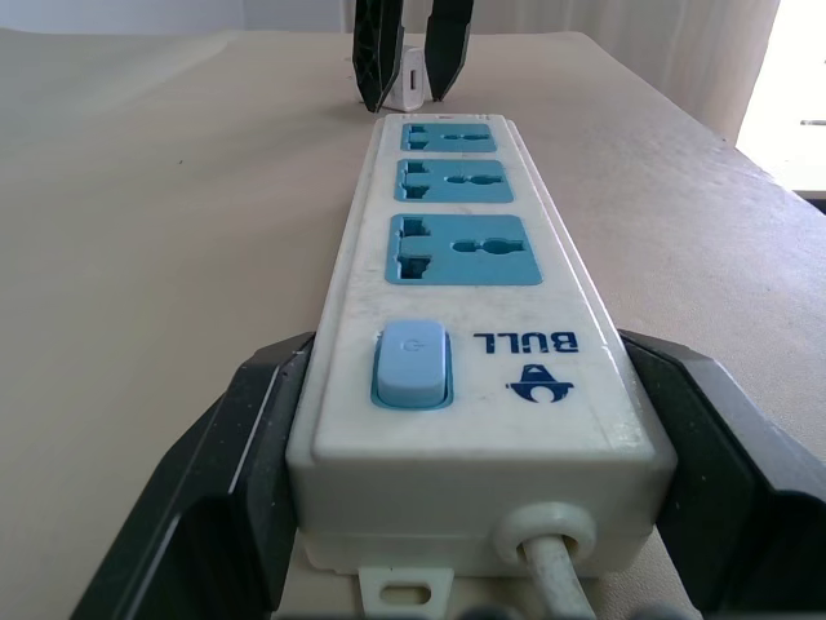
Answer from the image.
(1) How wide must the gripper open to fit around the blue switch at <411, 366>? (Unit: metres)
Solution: Around 0.012 m
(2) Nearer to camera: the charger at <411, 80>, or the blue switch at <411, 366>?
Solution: The blue switch
